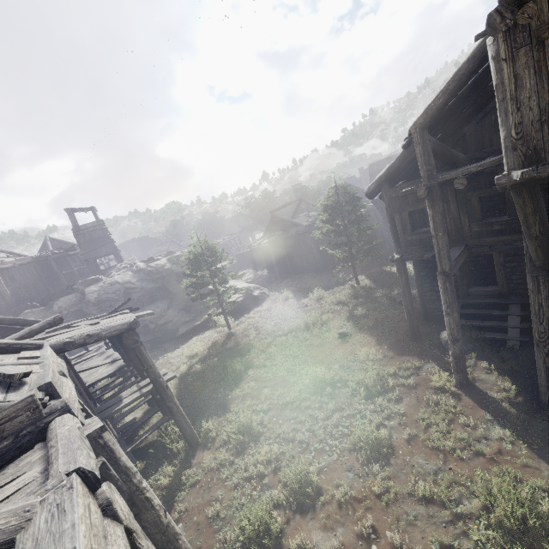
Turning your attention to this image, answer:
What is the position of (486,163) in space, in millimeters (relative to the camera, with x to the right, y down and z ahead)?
(5426, -2839, 7016)

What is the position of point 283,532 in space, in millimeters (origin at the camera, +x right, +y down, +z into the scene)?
(227, 6496, 6918)

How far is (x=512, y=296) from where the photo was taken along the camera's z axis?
1185 centimetres

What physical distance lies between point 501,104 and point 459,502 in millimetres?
8575

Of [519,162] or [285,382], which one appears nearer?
[519,162]

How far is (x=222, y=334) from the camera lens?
21.5 meters

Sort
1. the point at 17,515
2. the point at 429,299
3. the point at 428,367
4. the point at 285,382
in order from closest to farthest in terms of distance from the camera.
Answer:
the point at 17,515, the point at 428,367, the point at 285,382, the point at 429,299

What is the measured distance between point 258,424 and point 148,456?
4.57m

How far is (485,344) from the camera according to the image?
448 inches

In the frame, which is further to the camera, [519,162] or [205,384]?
[205,384]

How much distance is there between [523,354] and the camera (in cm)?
1025

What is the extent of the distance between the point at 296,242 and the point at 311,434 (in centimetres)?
2414

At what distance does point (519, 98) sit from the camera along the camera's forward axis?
482 cm

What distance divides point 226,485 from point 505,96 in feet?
39.3

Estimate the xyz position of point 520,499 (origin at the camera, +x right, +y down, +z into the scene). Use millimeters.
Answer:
(5452, 4996, 6090)

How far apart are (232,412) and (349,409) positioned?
16.8ft

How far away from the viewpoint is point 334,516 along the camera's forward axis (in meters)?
6.89

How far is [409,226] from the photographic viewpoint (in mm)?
11523

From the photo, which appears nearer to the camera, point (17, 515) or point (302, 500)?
point (17, 515)

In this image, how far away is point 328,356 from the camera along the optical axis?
14227mm

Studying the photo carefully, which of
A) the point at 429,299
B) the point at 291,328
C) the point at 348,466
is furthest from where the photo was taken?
the point at 291,328

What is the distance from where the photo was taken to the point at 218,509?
7.90 metres

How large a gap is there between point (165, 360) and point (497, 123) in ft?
74.6
